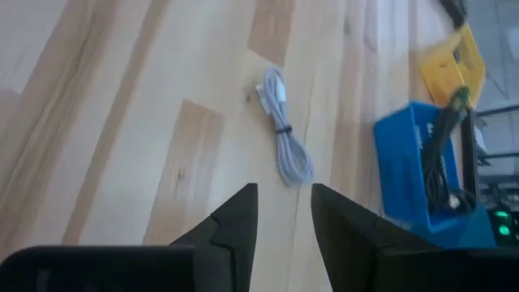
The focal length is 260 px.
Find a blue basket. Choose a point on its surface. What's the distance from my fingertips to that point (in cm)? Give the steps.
Where the fingertips would meet: at (285, 192), depth ≈ 10.9 cm
Blue basket: at (402, 130), depth ≈ 31.6 cm
Forward = object depth − fingertip depth = 31.6 − 10.9 = 20.7 cm
Right of the fingertips ≈ 16.1 cm
Down from the fingertips ≈ -4.0 cm
Straight-line distance = √(forward² + right² + down²) = √(20.7² + 16.1² + (-4.0)²) = 26.5 cm
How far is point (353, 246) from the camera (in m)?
0.069
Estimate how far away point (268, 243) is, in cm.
23.1
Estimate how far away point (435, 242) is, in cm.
31.8
